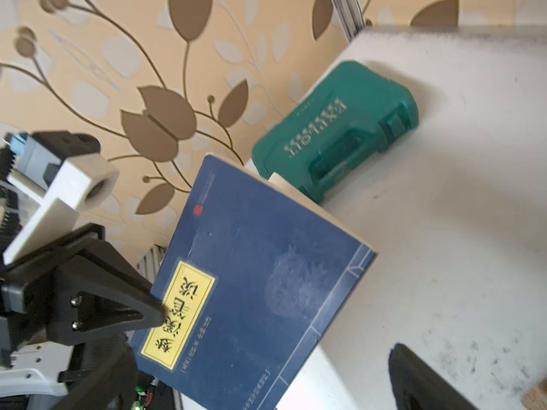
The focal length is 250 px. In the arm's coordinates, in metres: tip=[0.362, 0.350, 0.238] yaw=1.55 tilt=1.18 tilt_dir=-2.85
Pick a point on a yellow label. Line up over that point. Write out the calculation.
Yellow label: pixel (190, 286)
Going straight down, the gripper lands at: (397, 391)
Error right in the picture ≈ -0.086 m
Error up in the picture ≈ 0.056 m
Picture right, in the arm's axes = (cos(yaw), sin(yaw)) = (cos(1.55), sin(1.55)) = (0.021, 1.000)
Picture up, in the arm's axes = (-sin(yaw), cos(yaw)) = (-1.000, 0.021)
Move = error right × picture right + error up × picture up = -0.086 × (0.021, 1.000) + 0.056 × (-1.000, 0.021) = (-0.058, -0.085) m
New position = tip + move = (0.362, 0.350) + (-0.058, -0.085) = (0.304, 0.265) m
Distance to move = √((-0.058)² + (-0.085)²) = 0.103 m
Lined up to begin with (within 0.02 m)? 0.103 ≥ 0.02, so no
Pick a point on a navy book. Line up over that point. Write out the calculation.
Navy book: pixel (262, 269)
Going straight down, the gripper lands at: (397, 391)
Error right in the picture ≈ -0.030 m
Error up in the picture ≈ 0.061 m
Picture right, in the arm's axes = (cos(yaw), sin(yaw)) = (cos(1.55), sin(1.55)) = (0.021, 1.000)
Picture up, in the arm's axes = (-sin(yaw), cos(yaw)) = (-1.000, 0.021)
Move = error right × picture right + error up × picture up = -0.030 × (0.021, 1.000) + 0.061 × (-1.000, 0.021) = (-0.062, -0.029) m
New position = tip + move = (0.362, 0.350) + (-0.062, -0.029) = (0.300, 0.321) m
Distance to move = √((-0.062)² + (-0.029)²) = 0.068 m
Lined up to begin with (within 0.02 m)? 0.068 ≥ 0.02, so no
